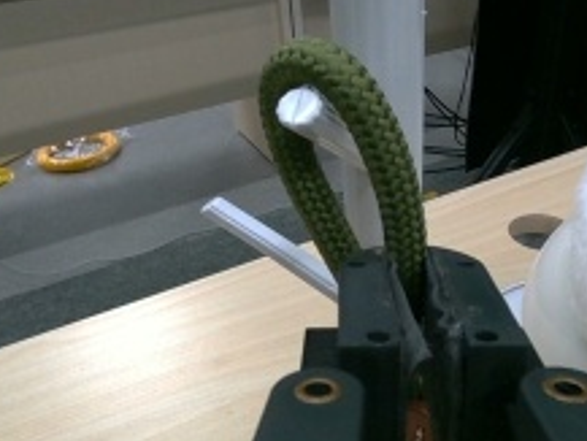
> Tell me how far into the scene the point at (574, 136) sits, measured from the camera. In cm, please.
130.5 centimeters
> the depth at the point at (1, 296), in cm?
154.4 centimeters
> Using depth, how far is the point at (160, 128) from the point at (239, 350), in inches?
83.4 inches
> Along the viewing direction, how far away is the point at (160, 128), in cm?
237.3 centimeters
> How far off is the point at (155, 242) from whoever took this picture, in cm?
169.5 centimeters
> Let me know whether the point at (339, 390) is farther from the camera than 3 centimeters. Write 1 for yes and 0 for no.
1
